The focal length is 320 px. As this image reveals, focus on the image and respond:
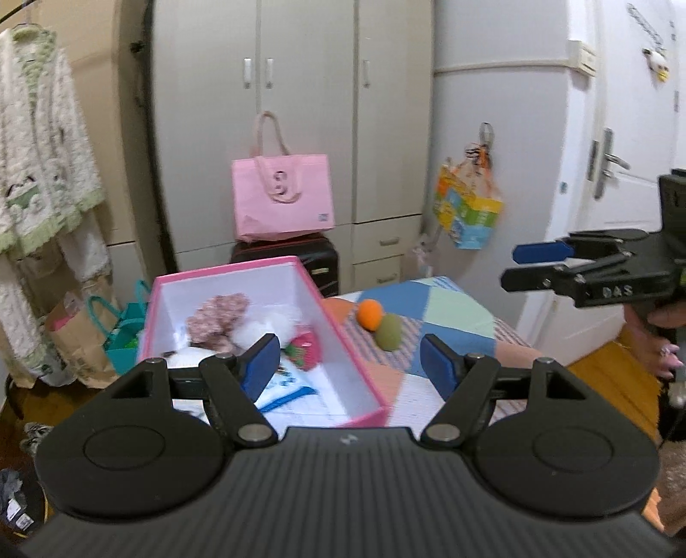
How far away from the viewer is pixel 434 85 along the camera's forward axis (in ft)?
3.88

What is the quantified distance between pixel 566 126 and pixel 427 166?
2.386 ft

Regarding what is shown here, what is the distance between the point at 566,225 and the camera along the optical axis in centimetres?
79.2

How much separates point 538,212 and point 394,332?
0.66 metres

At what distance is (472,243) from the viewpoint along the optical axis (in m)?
1.02

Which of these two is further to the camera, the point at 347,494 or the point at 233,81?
the point at 233,81

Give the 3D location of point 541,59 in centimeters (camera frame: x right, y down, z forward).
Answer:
(55.9, -59.0, 64.4)

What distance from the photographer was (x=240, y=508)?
0.04 m

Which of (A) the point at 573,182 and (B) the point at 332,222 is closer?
(A) the point at 573,182

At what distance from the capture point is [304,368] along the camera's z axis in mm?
393

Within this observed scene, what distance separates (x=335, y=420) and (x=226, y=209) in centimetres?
90.0

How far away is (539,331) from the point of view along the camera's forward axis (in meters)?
0.99

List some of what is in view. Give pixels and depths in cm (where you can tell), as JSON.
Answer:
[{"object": "pink tote", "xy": [283, 196], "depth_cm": 99.3}, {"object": "black suitcase", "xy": [317, 258], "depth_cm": 102.0}, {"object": "green soft egg", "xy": [389, 331], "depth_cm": 44.2}, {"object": "white door", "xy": [621, 129]}, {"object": "patchwork cloth", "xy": [450, 318], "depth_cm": 51.5}, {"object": "orange soft ball", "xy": [369, 314], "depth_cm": 47.6}]

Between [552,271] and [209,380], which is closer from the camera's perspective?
[209,380]

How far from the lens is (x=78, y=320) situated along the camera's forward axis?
0.75m

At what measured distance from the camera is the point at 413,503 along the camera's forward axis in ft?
0.13

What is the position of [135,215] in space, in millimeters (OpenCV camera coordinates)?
(-809, -192, 1030)

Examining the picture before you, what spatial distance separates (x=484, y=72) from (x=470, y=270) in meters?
0.74
